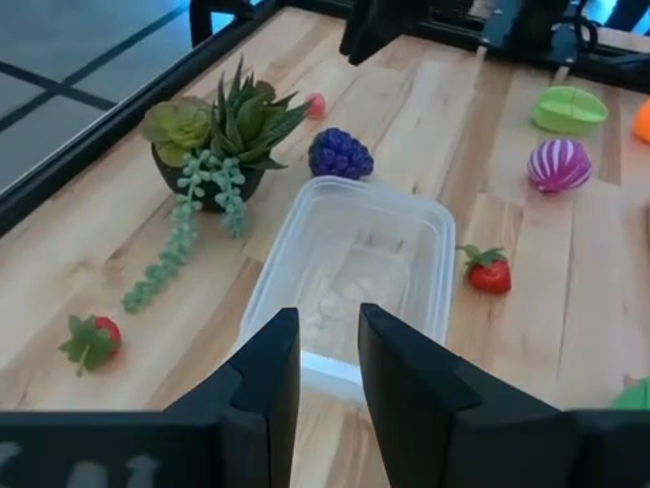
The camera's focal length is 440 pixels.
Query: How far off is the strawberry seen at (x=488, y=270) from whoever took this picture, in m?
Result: 0.343 m
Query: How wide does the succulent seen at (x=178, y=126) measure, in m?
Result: 0.057 m
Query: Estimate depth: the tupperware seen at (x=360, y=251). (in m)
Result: 0.377 m
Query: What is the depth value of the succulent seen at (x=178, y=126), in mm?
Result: 354 mm
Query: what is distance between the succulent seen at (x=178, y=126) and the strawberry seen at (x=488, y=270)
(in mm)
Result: 271 mm
